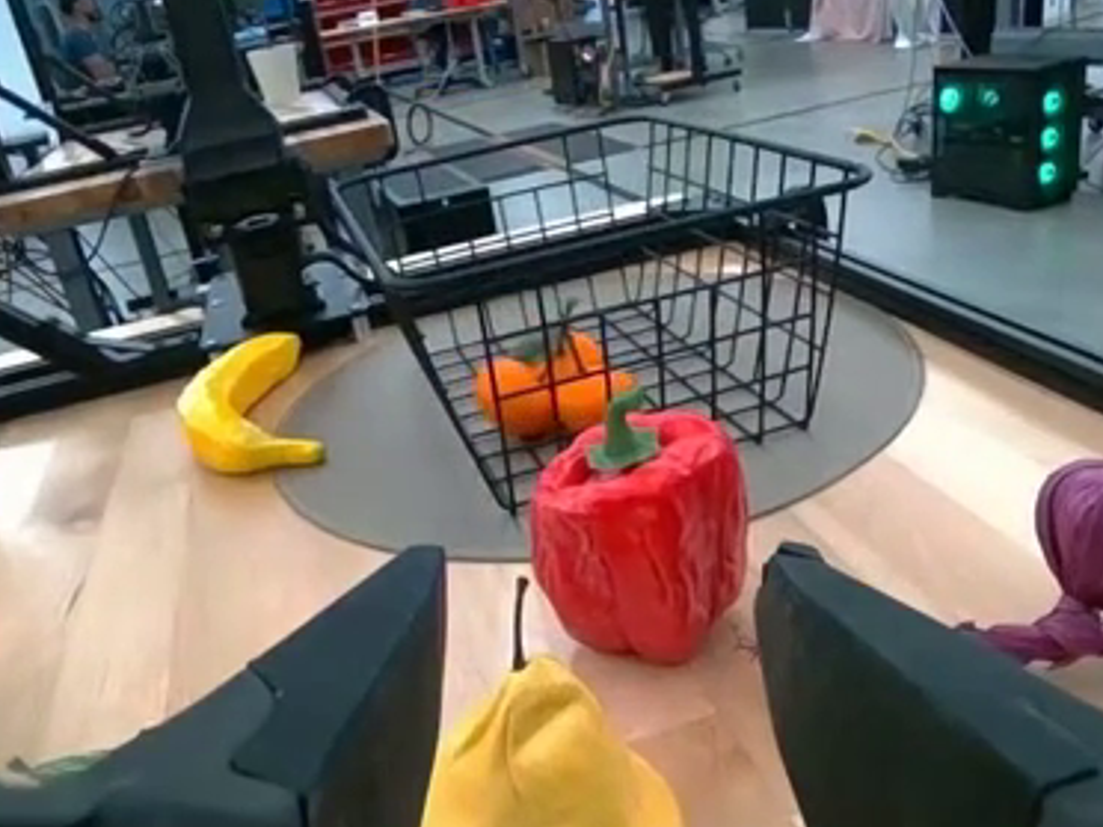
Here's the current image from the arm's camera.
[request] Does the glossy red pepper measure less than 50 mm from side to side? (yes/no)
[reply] No.
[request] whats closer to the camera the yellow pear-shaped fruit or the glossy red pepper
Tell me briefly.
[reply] Closer: the yellow pear-shaped fruit
